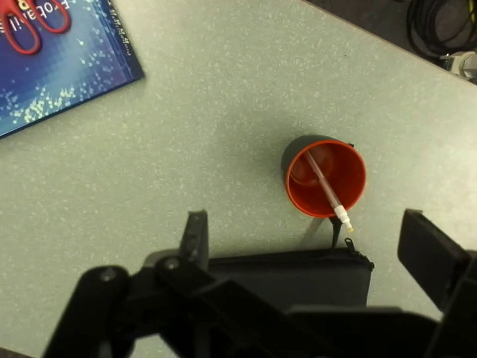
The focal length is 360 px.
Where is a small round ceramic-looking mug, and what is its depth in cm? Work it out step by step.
Location: (352, 174)
Edges: (323, 136), (323, 218)
Size in pixels = 218 − 136 = 82 px
True size ≈ 9.2 cm
Depth = focal length × true size ÷ size in pixels = 360 × 9.2 ÷ 82 = 40.4 cm
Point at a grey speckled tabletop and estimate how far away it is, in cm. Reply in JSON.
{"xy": [196, 149], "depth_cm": 47.0}
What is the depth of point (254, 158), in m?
0.475
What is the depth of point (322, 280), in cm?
46.9
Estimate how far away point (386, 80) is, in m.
0.451
